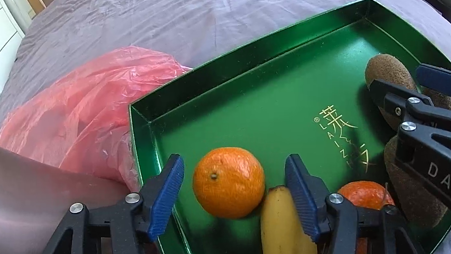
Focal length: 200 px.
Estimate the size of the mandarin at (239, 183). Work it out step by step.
Real size: about 4.3 cm
Opposite edges: (192, 183), (265, 183)
Apparent size = 265 - 192 = 73 px
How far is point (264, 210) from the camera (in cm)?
10.6
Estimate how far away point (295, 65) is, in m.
0.186
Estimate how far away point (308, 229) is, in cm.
6.8
